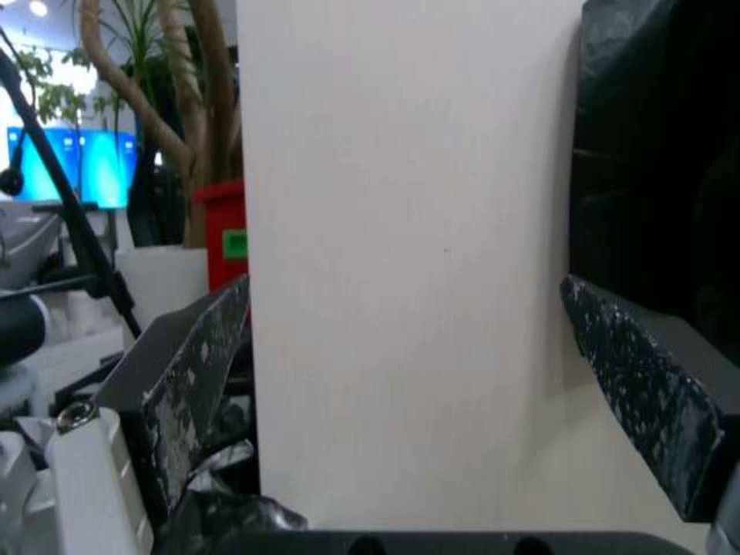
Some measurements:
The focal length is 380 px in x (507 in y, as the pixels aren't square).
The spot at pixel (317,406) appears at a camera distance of 53.3 centimetres.
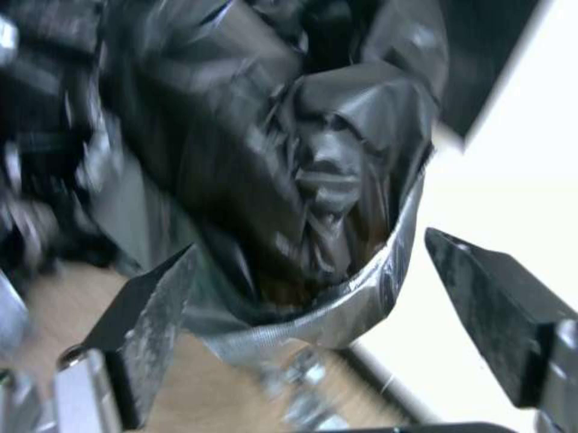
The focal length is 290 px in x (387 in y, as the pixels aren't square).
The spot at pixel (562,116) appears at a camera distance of 37.5 centimetres.
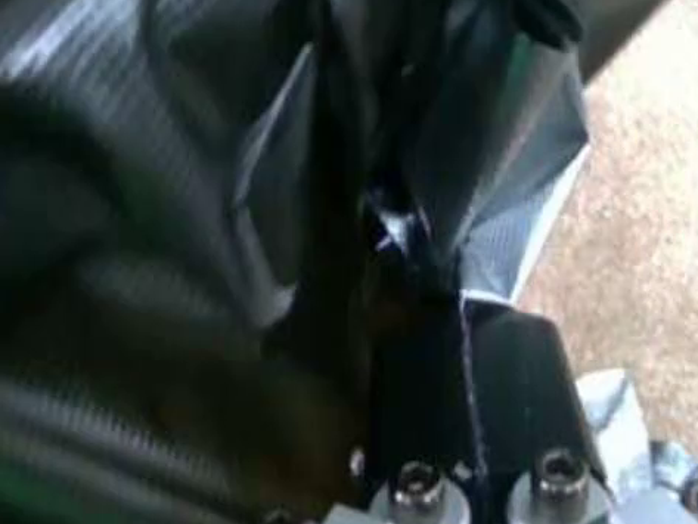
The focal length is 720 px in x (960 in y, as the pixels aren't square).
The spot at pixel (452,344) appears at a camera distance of 11.6 centimetres.
